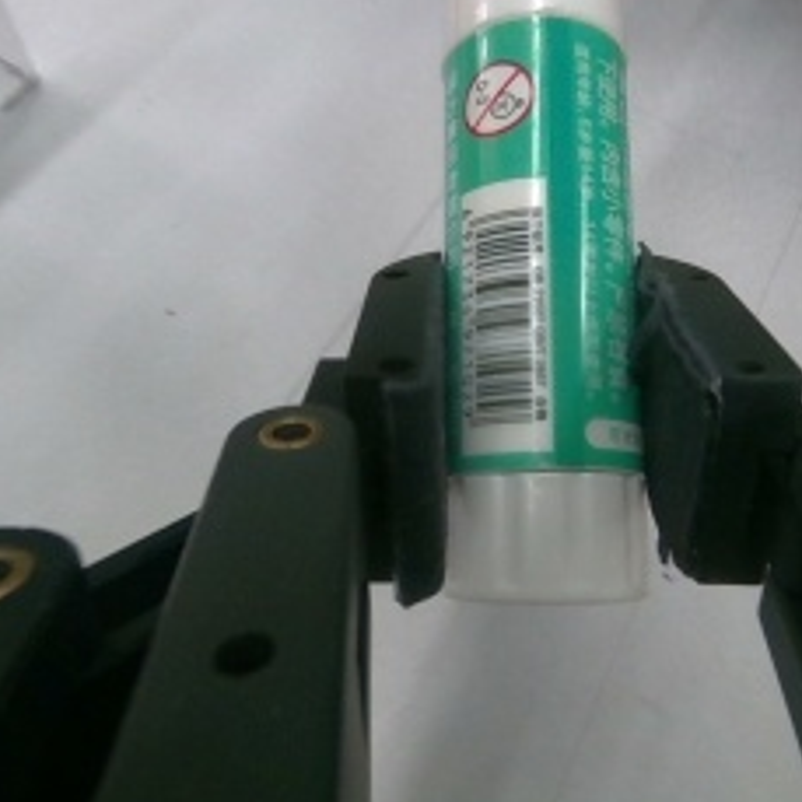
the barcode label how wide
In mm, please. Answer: 12 millimetres
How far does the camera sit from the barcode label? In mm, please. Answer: 101 millimetres
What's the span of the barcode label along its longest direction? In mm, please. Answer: 36 millimetres
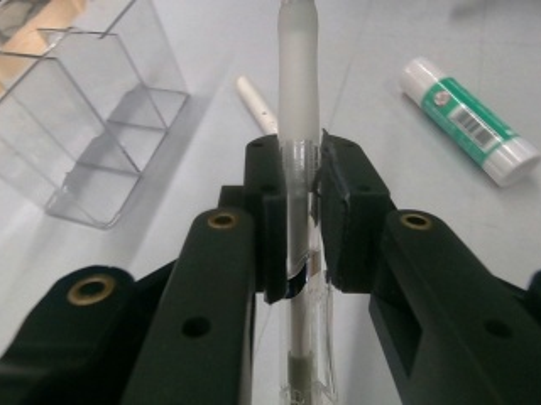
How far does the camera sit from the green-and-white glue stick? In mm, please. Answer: 191 millimetres
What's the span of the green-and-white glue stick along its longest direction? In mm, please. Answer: 97 millimetres
